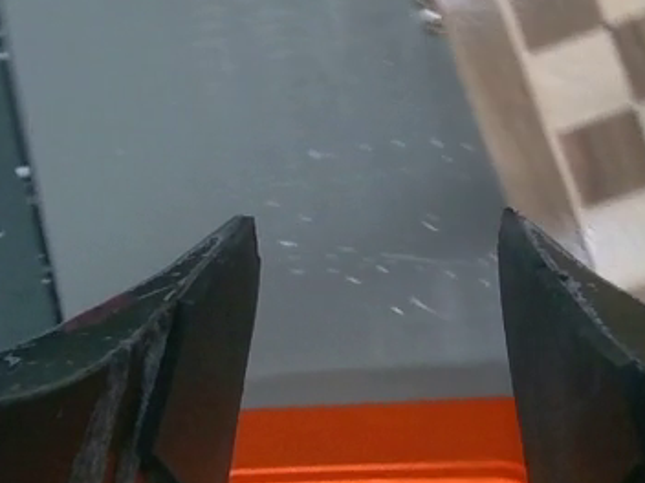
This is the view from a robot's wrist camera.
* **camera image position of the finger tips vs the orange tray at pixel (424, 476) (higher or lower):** Higher.
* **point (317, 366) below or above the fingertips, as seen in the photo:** Below.
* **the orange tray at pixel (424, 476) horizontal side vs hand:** Right.
